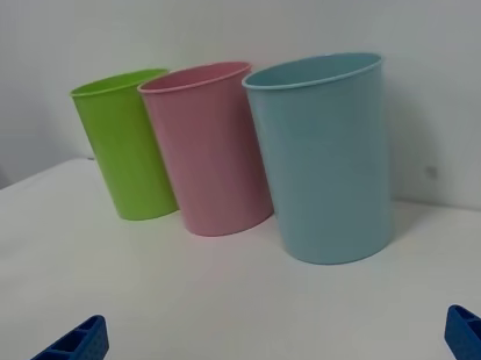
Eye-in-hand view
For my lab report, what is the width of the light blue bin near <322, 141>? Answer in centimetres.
14.1 cm
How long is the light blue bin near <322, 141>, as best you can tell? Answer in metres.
0.267 m
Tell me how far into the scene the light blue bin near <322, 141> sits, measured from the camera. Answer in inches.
19.0 in
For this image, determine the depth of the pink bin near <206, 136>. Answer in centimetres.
60.4 cm
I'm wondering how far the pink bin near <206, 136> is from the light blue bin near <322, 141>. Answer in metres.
0.186 m
